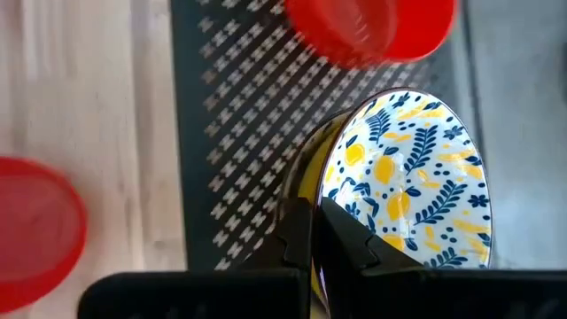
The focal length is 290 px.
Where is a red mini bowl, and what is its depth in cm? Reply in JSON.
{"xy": [42, 206], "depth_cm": 25.7}
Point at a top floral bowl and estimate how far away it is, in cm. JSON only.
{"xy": [404, 178], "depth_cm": 17.4}
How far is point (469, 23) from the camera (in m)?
1.835
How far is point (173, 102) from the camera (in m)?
0.307
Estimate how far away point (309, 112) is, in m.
0.194
